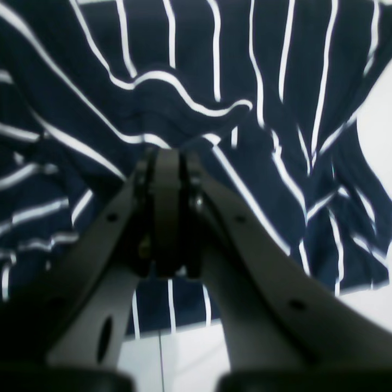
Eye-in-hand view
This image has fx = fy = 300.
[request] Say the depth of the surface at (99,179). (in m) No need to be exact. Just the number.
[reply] 0.19
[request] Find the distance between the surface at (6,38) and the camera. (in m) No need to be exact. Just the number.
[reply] 0.16
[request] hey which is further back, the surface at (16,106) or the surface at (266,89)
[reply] surface at (266,89)
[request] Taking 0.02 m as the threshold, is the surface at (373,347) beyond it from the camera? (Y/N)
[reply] Y
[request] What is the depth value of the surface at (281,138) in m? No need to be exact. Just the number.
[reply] 0.21
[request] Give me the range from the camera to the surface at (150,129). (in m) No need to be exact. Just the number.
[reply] 0.19
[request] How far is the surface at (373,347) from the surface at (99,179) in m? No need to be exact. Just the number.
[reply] 0.17
